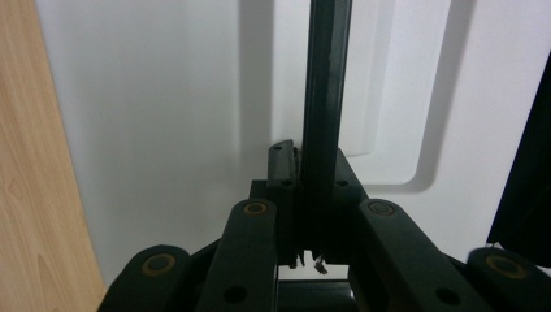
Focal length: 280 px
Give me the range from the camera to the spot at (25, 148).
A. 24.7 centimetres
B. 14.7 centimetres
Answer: A
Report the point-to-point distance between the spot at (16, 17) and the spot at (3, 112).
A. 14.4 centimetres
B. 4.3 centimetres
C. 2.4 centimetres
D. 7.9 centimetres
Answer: D
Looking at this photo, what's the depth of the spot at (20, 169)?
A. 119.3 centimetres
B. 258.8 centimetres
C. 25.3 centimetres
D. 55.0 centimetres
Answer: C
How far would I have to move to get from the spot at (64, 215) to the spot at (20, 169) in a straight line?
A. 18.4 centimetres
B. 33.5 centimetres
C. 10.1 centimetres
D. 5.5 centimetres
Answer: D
